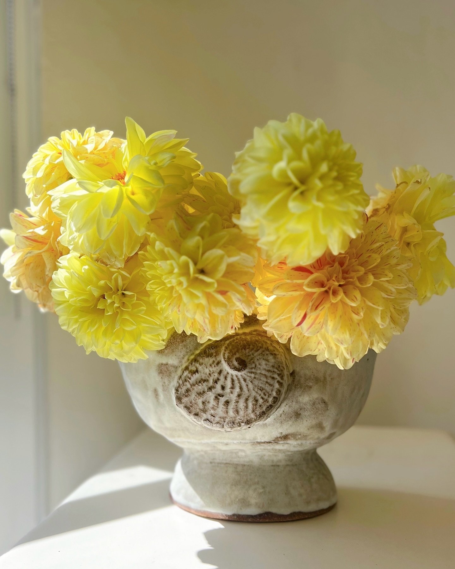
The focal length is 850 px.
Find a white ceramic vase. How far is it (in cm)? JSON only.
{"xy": [247, 422], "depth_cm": 61.3}
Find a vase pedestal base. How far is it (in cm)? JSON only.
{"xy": [253, 483], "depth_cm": 67.0}
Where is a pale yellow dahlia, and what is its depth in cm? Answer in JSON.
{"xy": [341, 300], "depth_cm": 55.6}
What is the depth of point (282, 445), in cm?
65.3
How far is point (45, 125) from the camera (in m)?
0.903
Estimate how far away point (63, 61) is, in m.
0.916
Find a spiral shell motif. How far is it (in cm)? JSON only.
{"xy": [233, 382], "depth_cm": 60.9}
